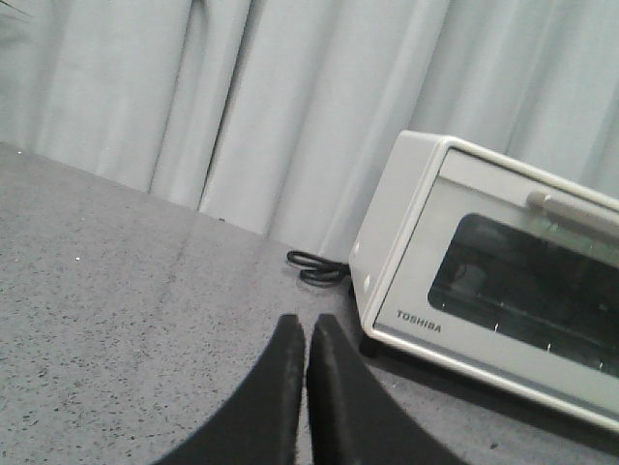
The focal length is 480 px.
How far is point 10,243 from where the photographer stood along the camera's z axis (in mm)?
399

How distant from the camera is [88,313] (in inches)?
13.46

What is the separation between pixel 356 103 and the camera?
675 millimetres

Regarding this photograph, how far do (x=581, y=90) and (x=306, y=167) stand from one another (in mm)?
392

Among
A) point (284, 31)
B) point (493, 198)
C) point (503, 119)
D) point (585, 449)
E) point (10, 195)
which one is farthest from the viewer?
point (503, 119)

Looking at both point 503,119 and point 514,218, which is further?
point 503,119

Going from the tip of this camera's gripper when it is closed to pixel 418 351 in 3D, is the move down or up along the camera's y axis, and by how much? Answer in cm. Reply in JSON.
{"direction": "down", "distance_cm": 8.2}

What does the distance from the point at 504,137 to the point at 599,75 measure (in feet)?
0.46

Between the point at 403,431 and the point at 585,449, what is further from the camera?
the point at 585,449

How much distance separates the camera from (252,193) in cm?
68.1

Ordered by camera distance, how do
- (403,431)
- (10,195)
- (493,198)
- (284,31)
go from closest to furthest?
(403,431) → (493,198) → (10,195) → (284,31)

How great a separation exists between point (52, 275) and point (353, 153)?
428mm

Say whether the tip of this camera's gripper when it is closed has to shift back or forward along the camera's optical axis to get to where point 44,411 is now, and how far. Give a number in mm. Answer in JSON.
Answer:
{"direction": "forward", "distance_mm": 128}

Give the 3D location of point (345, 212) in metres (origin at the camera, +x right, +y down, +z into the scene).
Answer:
(0.051, -0.001, 0.680)

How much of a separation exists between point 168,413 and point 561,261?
32.5cm

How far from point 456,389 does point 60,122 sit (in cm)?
60.5

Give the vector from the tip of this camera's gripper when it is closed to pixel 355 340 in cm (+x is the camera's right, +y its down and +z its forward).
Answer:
(4.4, 8.9, 34.2)

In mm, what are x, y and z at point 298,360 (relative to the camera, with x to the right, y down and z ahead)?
(-2, 27, 89)

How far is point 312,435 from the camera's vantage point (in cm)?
9.7

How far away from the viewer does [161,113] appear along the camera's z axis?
25.97 inches

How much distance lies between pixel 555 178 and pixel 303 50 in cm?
38.5

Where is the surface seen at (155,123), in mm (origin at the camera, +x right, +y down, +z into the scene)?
(-214, -124, 662)

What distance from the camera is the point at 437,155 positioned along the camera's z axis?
1.266 feet

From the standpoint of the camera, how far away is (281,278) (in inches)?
21.66

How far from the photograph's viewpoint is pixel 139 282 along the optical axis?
16.34 inches

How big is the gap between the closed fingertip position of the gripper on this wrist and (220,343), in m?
0.27
